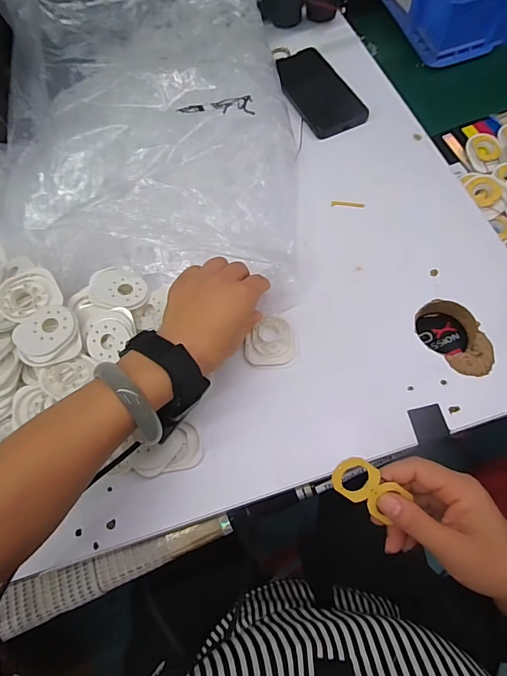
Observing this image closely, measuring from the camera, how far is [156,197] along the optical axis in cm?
41.0

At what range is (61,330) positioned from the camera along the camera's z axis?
1.342 feet

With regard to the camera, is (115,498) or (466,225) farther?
(466,225)

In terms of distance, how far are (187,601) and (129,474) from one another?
0.182 m

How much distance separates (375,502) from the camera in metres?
0.315

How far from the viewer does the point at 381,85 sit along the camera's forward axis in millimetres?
569

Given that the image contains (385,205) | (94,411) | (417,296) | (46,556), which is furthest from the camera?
(385,205)

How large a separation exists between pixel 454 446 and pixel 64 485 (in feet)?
3.127

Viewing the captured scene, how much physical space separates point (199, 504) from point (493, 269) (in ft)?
1.277

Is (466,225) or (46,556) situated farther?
(466,225)

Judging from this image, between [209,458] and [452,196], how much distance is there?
409mm

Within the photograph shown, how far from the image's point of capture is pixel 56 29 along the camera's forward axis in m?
0.513

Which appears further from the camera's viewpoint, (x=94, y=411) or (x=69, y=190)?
(x=69, y=190)

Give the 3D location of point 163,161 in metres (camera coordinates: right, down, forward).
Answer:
(-0.091, -0.179, 0.421)

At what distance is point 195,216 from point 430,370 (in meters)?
0.283

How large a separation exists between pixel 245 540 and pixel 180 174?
42.9 cm

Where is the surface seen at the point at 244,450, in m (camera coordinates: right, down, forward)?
(-0.008, 0.105, 0.383)

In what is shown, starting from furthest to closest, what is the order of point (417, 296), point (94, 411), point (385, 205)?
point (385, 205) > point (417, 296) > point (94, 411)

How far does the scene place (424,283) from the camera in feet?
1.424

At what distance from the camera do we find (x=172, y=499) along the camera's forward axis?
1.218 ft

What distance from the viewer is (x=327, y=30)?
64.2 cm

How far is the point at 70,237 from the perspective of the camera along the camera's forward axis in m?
0.425

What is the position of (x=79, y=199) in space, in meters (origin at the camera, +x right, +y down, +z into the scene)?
(-0.193, -0.155, 0.468)
